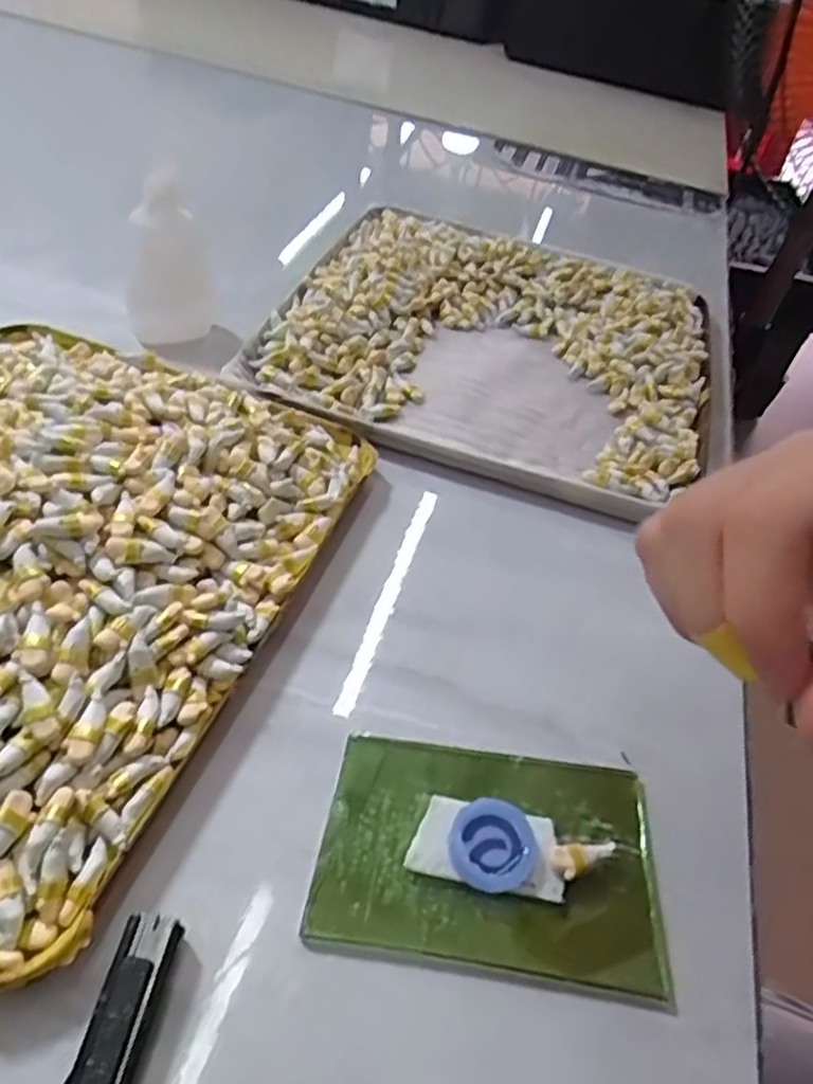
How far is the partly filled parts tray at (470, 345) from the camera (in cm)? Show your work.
Opposite edges: (255, 332), (706, 469)
Real span ≈ 26.6 cm
Apparent span = √((706 − 255)² + (469 − 332)²) = 471 px
Focal length ≈ 750 px
Distance = focal length × real span / apparent span = 750 × 26.6 / 471 = 42.4 cm
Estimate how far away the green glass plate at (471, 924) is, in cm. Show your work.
Opposite edges: (312, 874), (666, 936)
Real span ≈ 11.2 cm
Apparent span = √((666 − 312)² + (936 − 874)²) = 359 px
Distance = focal length × real span / apparent span = 750 × 11.2 / 359 = 23.4 cm
